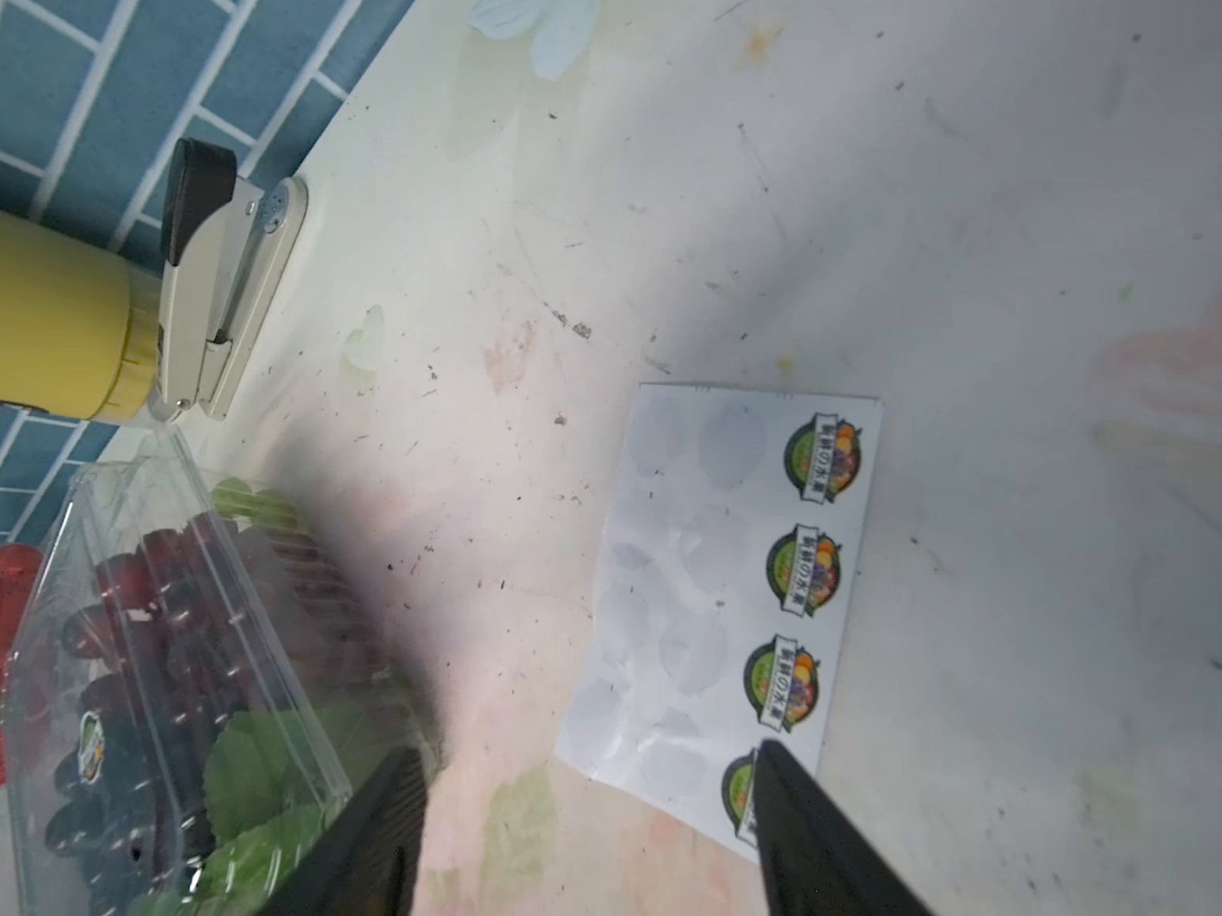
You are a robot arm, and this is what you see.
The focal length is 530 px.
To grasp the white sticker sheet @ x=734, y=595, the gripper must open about 3 inches.
